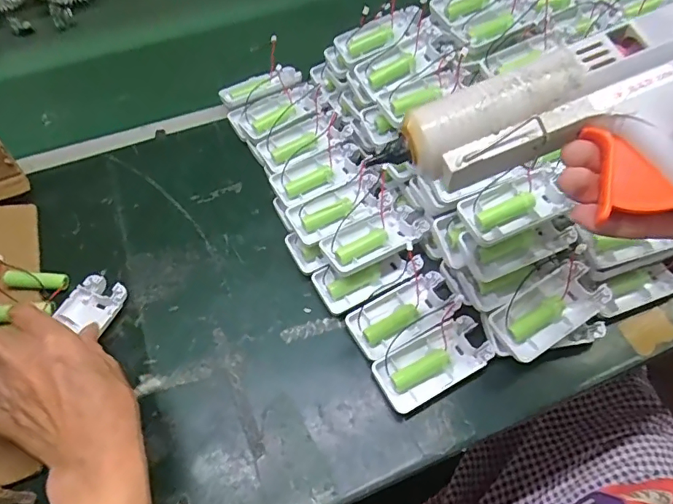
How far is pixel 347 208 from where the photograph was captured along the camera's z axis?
1.455 ft

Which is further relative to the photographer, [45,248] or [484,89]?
[45,248]

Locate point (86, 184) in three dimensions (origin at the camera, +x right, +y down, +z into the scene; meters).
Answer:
(-0.255, -0.069, 0.494)

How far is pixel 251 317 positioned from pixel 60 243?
20.4 cm

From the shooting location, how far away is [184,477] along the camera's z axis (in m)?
0.351

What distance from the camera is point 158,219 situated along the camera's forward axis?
47.4cm

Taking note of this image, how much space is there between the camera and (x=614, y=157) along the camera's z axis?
244 millimetres

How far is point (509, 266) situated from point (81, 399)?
321mm

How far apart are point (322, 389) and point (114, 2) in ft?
2.132

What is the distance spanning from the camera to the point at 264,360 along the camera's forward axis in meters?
0.397

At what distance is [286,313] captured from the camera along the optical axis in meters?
0.419

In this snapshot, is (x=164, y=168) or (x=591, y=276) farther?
(x=164, y=168)

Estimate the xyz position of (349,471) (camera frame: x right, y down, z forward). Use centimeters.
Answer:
(1.0, 16.0, 35.2)

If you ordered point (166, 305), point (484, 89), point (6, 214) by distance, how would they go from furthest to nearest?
point (6, 214) > point (166, 305) > point (484, 89)

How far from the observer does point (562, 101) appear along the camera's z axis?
0.800 ft

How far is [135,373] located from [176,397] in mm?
41

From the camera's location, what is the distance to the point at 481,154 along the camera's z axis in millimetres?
242

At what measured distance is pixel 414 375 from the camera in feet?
1.240

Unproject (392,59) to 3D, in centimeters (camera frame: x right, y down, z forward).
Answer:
(5.5, -19.2, 48.0)

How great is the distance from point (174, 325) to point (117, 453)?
0.454ft

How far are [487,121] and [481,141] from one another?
0.034ft

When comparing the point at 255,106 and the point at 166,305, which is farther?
the point at 255,106

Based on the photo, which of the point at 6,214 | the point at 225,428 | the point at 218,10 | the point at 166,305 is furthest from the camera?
the point at 218,10
